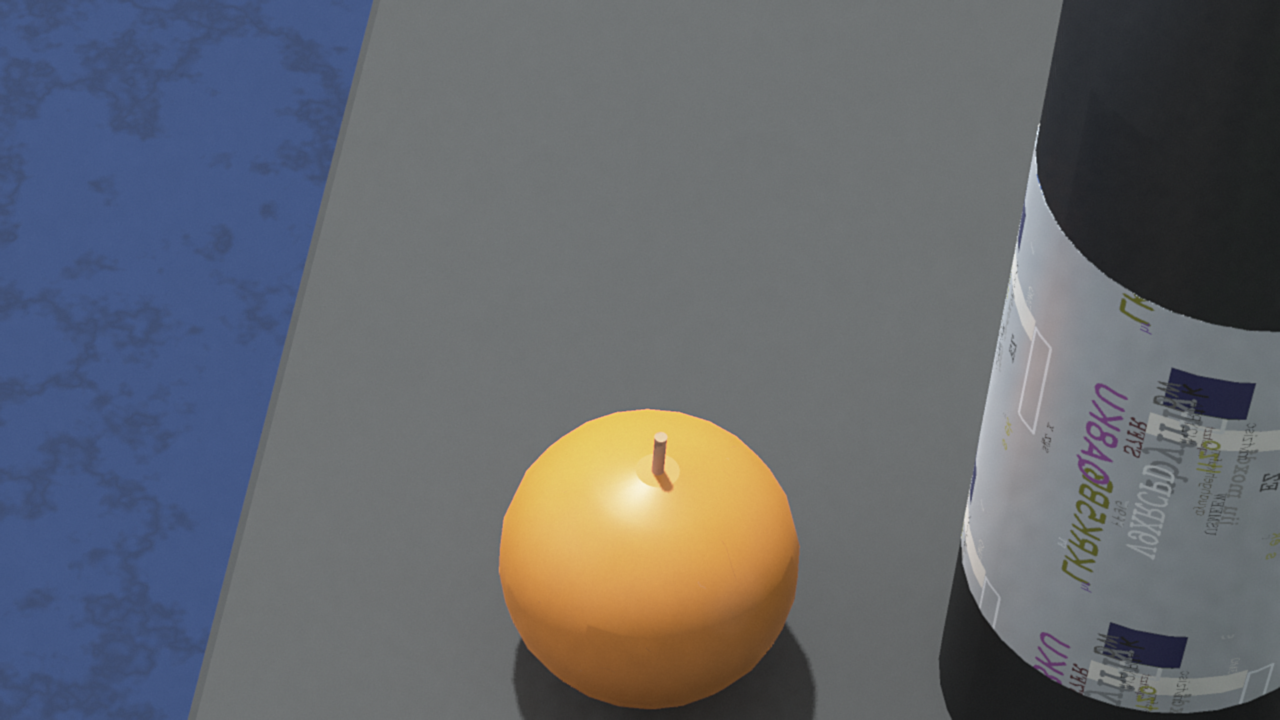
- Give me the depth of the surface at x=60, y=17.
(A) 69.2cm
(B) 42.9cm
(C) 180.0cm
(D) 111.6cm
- (C) 180.0cm
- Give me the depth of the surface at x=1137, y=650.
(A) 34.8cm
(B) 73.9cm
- (B) 73.9cm
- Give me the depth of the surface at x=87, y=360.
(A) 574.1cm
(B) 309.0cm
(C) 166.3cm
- (C) 166.3cm
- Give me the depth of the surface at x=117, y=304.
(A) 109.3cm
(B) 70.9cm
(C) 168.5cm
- (C) 168.5cm
